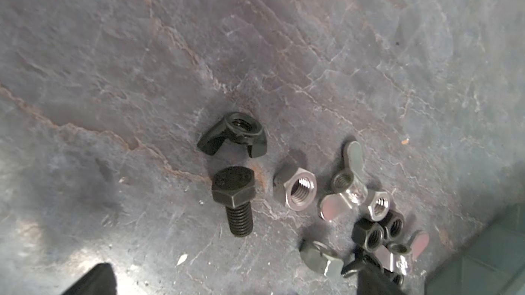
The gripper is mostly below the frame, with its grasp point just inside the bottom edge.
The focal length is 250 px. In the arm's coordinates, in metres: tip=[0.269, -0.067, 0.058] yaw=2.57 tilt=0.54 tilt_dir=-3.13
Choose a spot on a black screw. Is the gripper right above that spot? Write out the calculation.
Black screw: at (233, 181)
Going straight down, the gripper lands at: (193, 222)
Error right in the picture ~ 0.017 m
Error up in the picture ~ 0.024 m
Picture right, in the arm's axes = (cos(yaw), sin(yaw)) = (cos(2.57), sin(2.57)) = (-0.841, 0.541)
Picture up, in the arm's axes = (-sin(yaw), cos(yaw)) = (-0.541, -0.841)
Move = error right * picture right + error up * picture up = 0.017 * (-0.841, 0.541) + 0.024 * (-0.541, -0.841) = (-0.027, -0.011) m
New position = tip + move = (0.269, -0.067) + (-0.027, -0.011) = (0.242, -0.078) m
Length of the move = sqrt((-0.027)**2 + (-0.011)**2) = 0.029 m
Lined up (within 0.02 m)? 0.029 >= 0.02, so no
